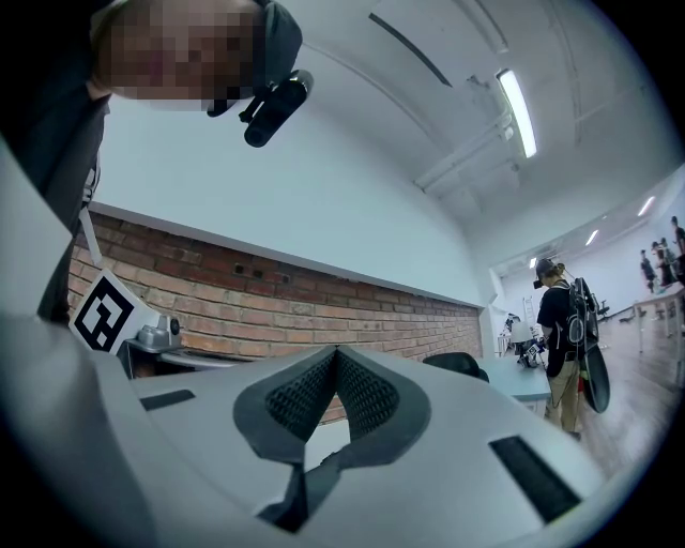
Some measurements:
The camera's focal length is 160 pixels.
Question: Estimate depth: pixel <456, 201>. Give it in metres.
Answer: Around 2.199 m

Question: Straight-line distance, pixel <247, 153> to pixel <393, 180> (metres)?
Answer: Around 1.251 m

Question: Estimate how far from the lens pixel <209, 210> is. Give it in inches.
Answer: Around 18.7 in

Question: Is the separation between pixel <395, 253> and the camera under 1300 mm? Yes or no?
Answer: Yes

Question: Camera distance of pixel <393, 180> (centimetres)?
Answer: Around 138.0 cm

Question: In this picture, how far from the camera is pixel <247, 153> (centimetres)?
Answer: Around 62.8 cm

